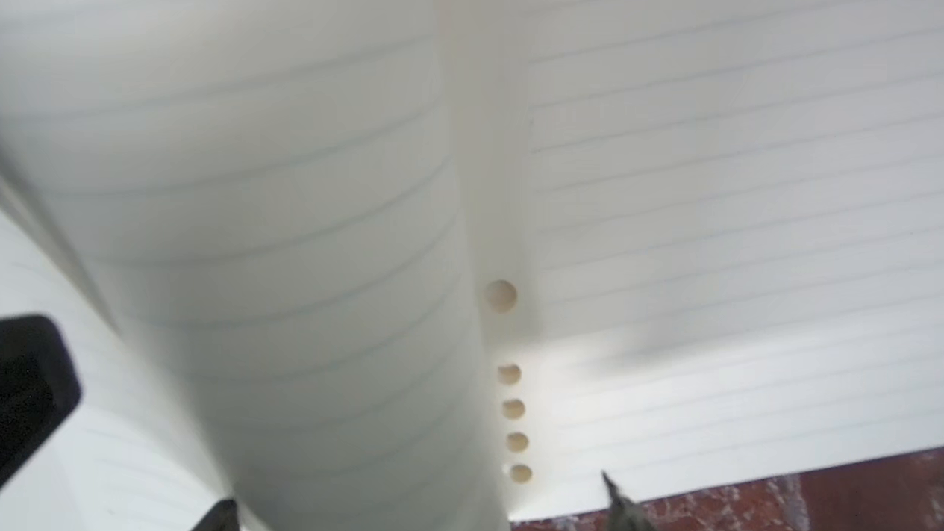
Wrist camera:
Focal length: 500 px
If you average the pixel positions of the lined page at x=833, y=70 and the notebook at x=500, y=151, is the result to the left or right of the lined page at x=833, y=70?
left
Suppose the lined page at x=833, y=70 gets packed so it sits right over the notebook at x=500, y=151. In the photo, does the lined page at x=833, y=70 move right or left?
left
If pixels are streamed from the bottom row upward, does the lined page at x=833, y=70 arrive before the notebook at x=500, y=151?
no
